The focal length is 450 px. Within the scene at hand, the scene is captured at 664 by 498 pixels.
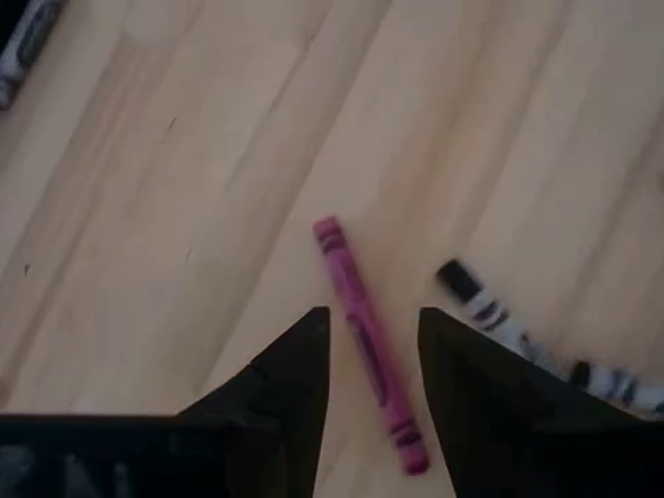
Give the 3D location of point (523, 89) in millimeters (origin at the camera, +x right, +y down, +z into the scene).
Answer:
(60, -50, 139)

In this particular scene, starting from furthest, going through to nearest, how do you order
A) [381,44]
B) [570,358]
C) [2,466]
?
[381,44]
[570,358]
[2,466]

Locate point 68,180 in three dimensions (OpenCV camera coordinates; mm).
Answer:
(-95, -25, 163)

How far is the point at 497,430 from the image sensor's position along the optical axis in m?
0.066

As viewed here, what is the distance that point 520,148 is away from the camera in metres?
0.136

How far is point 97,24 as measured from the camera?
0.170 m

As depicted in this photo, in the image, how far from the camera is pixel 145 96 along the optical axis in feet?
0.532

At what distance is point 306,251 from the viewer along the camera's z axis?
5.66 inches

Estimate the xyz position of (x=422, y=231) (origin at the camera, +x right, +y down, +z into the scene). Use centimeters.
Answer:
(2.8, -0.5, 13.8)

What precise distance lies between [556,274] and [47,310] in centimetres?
16.8

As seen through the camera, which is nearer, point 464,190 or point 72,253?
point 464,190

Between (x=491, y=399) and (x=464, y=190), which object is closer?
(x=491, y=399)

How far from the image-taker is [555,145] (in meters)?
0.135

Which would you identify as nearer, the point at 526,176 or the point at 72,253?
the point at 526,176

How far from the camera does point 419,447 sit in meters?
0.128

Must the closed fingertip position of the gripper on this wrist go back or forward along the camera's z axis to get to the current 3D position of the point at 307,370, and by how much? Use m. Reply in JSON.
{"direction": "back", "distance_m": 0.037}

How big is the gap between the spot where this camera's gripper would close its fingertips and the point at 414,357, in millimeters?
30

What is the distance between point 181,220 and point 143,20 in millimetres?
79

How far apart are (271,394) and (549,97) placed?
4.93 inches

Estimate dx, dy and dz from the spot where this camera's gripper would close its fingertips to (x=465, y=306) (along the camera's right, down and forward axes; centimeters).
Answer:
(2.8, -0.3, 2.2)

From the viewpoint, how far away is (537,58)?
5.48 inches

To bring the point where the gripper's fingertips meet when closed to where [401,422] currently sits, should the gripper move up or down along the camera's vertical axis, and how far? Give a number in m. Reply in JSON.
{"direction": "down", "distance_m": 0.030}

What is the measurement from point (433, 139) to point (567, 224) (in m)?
0.048

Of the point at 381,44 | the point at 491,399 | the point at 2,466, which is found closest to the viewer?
the point at 2,466

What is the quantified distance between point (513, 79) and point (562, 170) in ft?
0.107

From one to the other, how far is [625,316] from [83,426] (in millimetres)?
137

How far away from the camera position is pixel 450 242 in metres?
0.136
